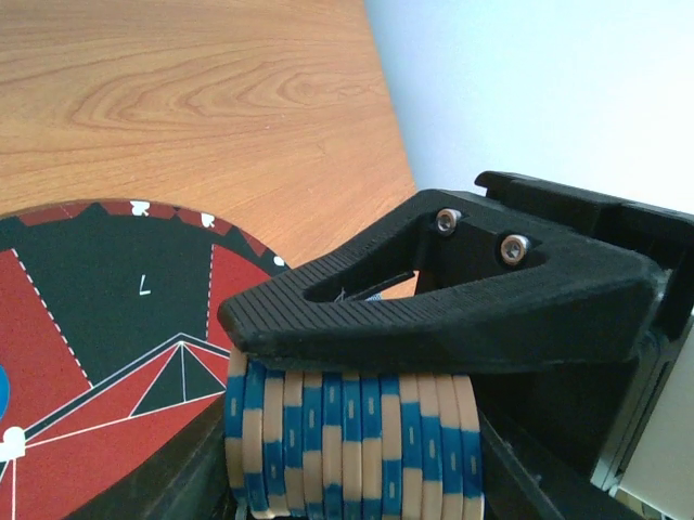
In the comparison between point [200, 42] and point [155, 315], the closer to the camera is point [155, 315].
In camera coordinates, point [262, 334] has a depth of 71 mm.
The depth of point [223, 380] is 330 mm.
The distance of point [262, 334] from point [155, 315] is about 246 mm.
The range from the camera to point [601, 470] is 97 mm.
Looking through the camera, point [384, 355] is about 72 mm away.
